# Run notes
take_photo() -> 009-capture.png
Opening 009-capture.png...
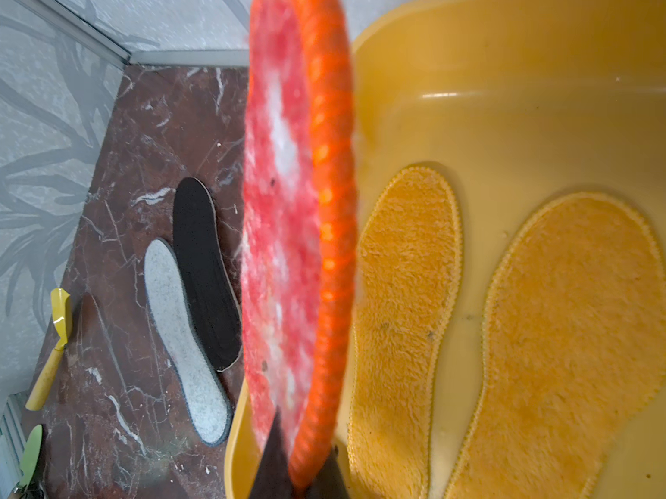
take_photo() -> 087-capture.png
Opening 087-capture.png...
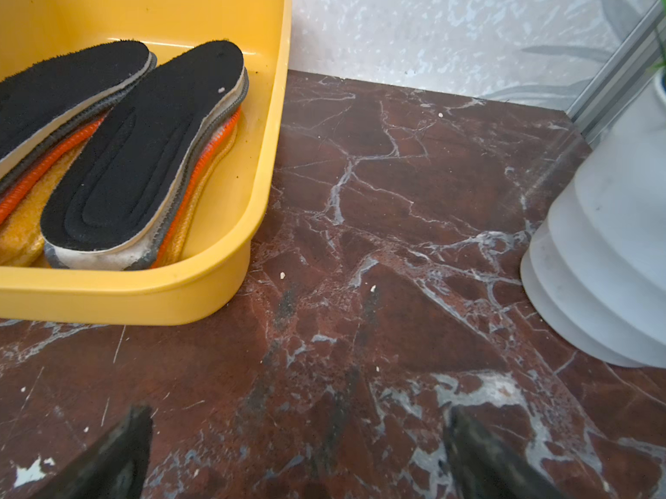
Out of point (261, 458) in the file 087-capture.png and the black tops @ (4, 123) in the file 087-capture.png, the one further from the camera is the black tops @ (4, 123) in the file 087-capture.png.
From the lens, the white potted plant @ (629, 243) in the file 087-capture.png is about 15.5 cm away.
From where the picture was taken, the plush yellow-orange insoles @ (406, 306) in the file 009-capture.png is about 22.0 cm away.
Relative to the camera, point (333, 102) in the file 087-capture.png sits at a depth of 32.6 cm.
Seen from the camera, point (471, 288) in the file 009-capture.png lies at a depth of 21.2 cm.
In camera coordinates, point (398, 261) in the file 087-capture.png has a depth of 21.7 cm.
